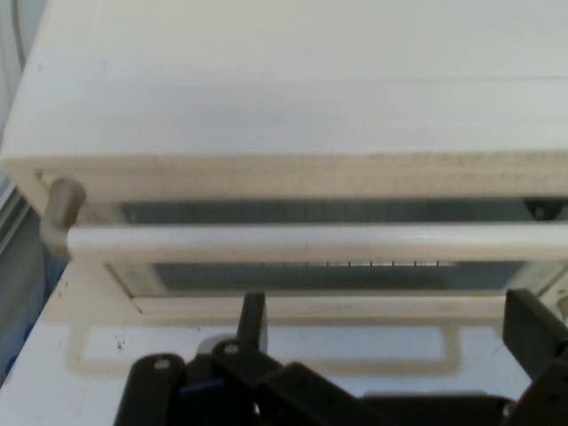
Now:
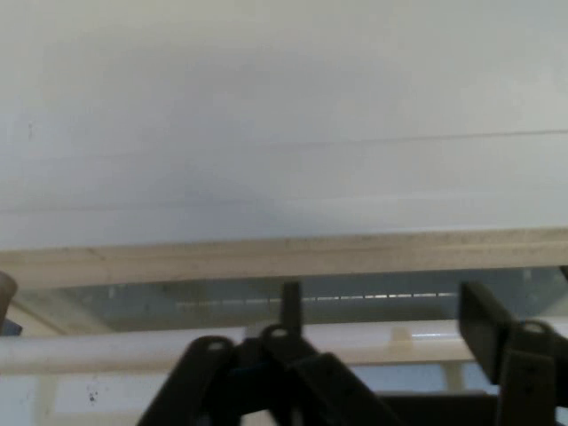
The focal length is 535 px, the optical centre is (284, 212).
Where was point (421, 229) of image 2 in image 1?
[425, 150]
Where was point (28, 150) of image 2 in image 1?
[100, 85]
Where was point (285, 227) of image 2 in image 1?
[312, 147]
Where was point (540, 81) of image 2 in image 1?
[525, 43]
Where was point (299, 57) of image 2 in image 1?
[325, 21]
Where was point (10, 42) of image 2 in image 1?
out of view
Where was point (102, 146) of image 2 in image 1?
[161, 84]
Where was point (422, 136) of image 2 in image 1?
[427, 82]
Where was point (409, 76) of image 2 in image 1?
[417, 37]
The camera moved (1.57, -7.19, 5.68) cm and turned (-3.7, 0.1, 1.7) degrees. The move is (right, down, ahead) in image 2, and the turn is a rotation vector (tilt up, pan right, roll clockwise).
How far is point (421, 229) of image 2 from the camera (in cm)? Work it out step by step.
Same point in image 1: (425, 150)
Lens distortion: small
With the camera's turn undone = (425, 150) rotated by (3.7, -0.1, -1.7) degrees = (423, 111)
Disparity in y = 111 - 229 = -118 px
Pixels from centre = 111 - 212 = -101 px
Depth = (focal length · move down - pixels from centre · move ahead) / disparity = (535 · (-7.19) - (-101) · 5.68) / (-118) = (-3846.65 - (-573.68)) / (-118) = -3272.97 / (-118) = 27.7 cm
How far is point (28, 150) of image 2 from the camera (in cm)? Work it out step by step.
Same point in image 1: (100, 85)
Lens distortion: small
With the camera's turn undone = (100, 85) rotated by (3.7, -0.1, -1.7) degrees = (91, 53)
Disparity in y = 53 - 150 = -97 px
Pixels from centre = 53 - 212 = -159 px
Depth = (focal length · move down - pixels from centre · move ahead) / disparity = (535 · (-7.19) - (-159) · 5.68) / (-97) = (-3846.65 - (-903.12)) / (-97) = -2943.53 / (-97) = 30.3 cm
